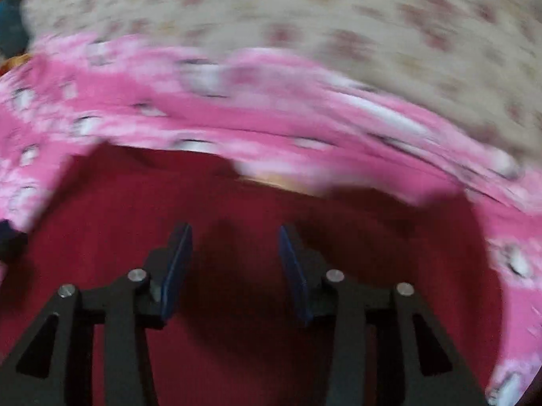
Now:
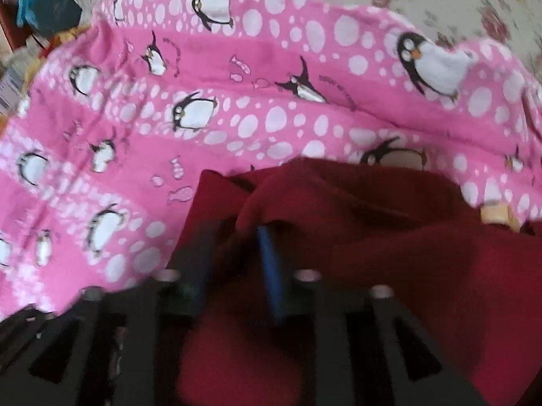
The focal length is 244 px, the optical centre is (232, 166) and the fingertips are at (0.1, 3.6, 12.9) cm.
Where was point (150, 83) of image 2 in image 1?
[65, 105]
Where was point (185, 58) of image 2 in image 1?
[88, 87]
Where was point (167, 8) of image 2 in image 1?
[81, 49]
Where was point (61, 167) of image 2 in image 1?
[1, 162]
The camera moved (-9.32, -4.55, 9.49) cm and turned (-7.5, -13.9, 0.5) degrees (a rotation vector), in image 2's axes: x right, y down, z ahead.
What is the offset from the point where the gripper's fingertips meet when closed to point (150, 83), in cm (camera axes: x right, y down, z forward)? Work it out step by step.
Same point in image 1: (65, 105)
Lens distortion: too large to triangulate
Estimated depth ≈ 26.5 cm
Right of the camera ≈ -9.7 cm
Down from the camera ≈ -9.8 cm
From the fingertips = (right, down, depth) - fingertips = (-9.7, -9.8, 26.5) - (0.1, 3.6, 12.9) = (-9.8, -13.4, 13.6) cm
Would the fingertips close on that exact spot? no
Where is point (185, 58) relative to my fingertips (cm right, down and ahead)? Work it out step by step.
Same point in image 1: (88, 87)
Lens distortion: too large to triangulate
Estimated depth ≈ 24.2 cm
Right of the camera ≈ -5.1 cm
Down from the camera ≈ -11.8 cm
From the fingertips = (right, down, depth) - fingertips = (-5.1, -11.8, 24.2) - (0.1, 3.6, 12.9) = (-5.2, -15.4, 11.3) cm
Would the fingertips close on that exact spot? no
